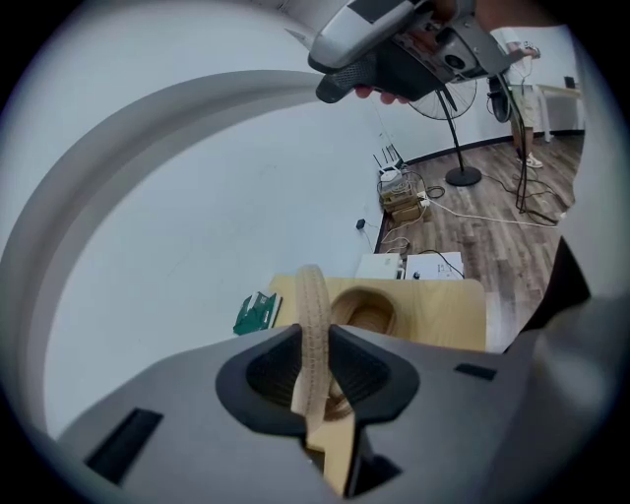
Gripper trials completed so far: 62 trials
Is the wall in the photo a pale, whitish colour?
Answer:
Yes, the wall is a pale, whitish colour.
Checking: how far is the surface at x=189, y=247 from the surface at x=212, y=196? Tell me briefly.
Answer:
It comes to 0.194 meters.
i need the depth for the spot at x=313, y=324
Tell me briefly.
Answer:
About 0.102 meters.
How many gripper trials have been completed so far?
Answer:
62 trials
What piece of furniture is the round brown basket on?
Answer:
A light wooden table
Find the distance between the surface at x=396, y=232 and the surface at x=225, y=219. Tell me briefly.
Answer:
1.411 meters or so.
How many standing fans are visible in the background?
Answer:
There is one standing fan.
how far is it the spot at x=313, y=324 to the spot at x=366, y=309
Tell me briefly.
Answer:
I get 0.192 meters.
